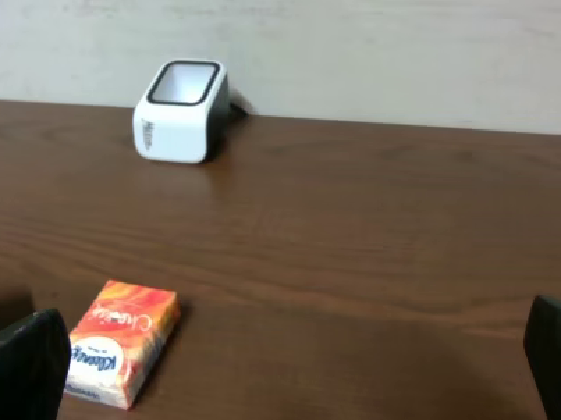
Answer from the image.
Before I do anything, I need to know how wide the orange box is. 5.2 centimeters.
